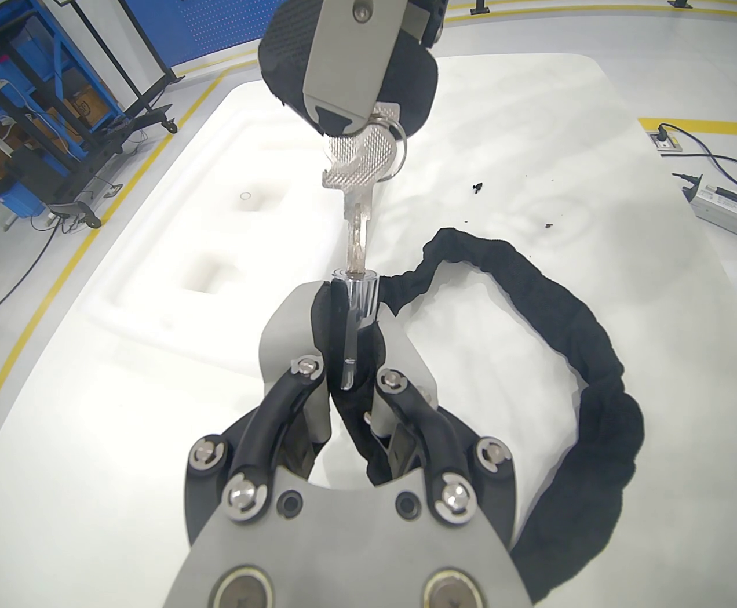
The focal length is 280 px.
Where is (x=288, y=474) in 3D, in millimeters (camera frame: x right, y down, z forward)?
(-19, 40, 62)

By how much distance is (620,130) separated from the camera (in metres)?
0.292

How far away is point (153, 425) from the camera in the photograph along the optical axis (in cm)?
19.0

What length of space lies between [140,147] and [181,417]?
2.720 m

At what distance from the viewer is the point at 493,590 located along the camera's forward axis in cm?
4.6

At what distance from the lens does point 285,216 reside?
0.784 feet

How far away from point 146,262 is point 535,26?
9.380 feet

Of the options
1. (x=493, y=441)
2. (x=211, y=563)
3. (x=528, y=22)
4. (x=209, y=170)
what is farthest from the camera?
(x=528, y=22)

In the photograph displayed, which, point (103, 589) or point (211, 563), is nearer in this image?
point (211, 563)

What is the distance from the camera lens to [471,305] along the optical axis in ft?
0.685

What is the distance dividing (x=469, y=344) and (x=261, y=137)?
1.056 feet

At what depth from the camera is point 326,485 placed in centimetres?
15.9

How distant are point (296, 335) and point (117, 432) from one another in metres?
0.222

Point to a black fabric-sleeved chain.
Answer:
(582, 369)

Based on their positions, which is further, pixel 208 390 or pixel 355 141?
pixel 208 390

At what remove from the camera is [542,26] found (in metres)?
1.840

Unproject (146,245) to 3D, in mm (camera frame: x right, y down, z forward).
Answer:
(-203, -54, 237)

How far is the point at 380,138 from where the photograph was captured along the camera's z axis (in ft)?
0.290

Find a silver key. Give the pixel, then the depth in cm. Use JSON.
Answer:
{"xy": [359, 172], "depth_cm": 9.0}
